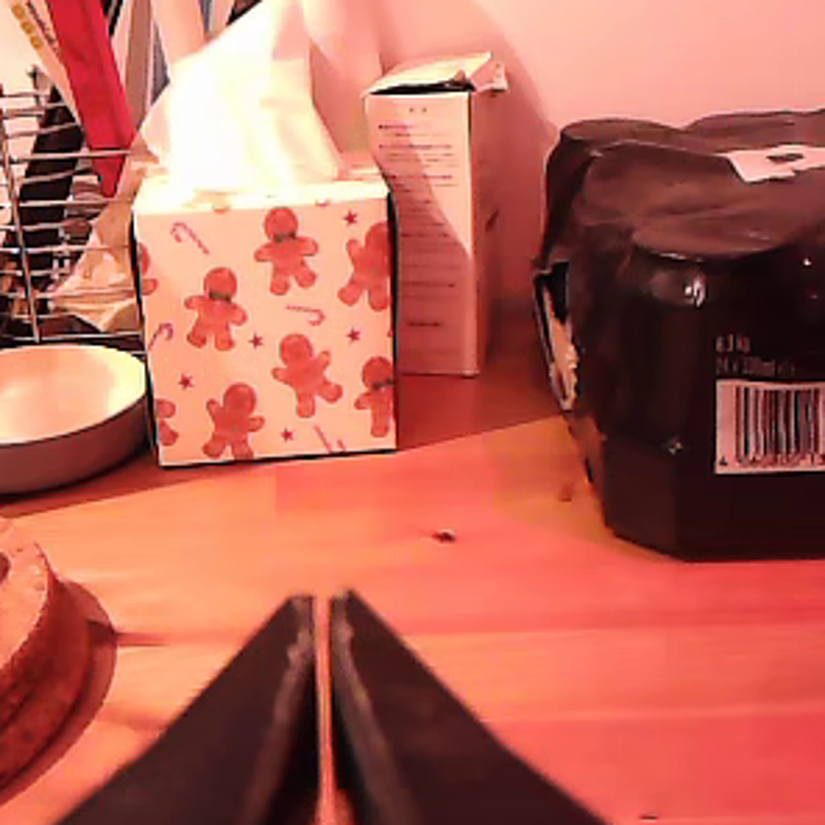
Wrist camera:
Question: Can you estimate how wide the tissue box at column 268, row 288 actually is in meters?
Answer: around 0.111m

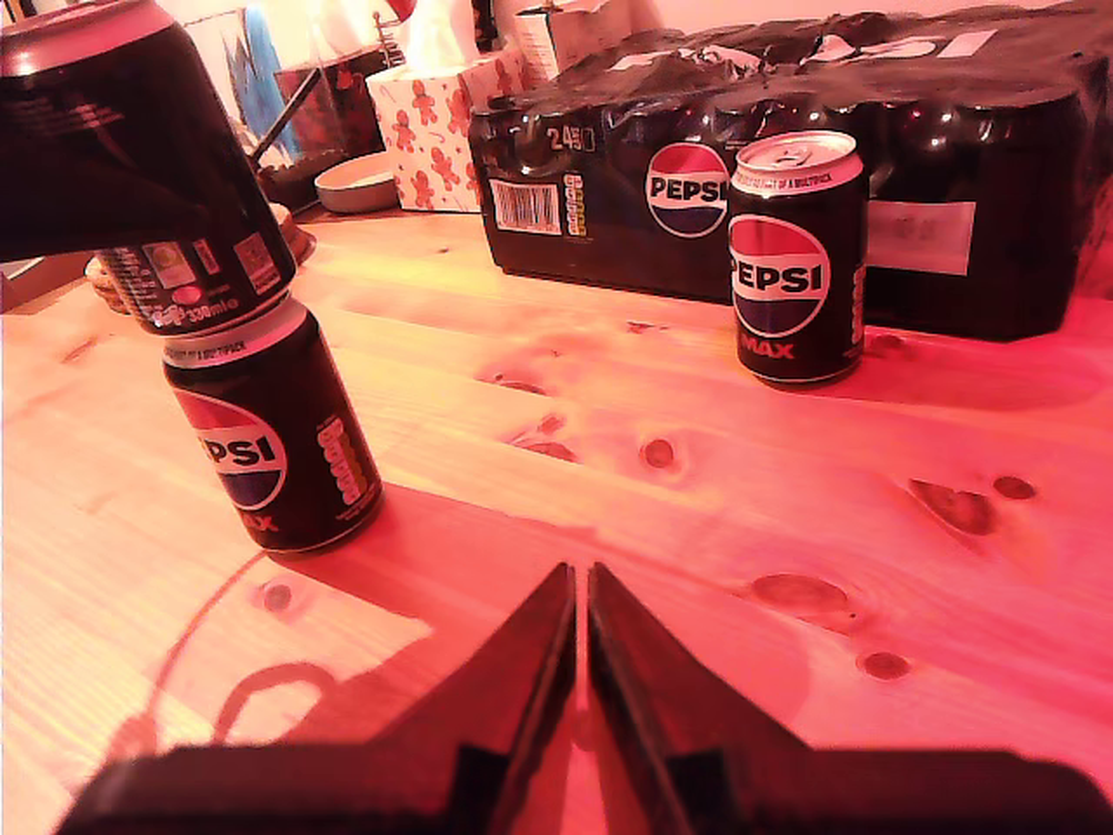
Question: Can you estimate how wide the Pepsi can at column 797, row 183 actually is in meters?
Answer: around 0.061m

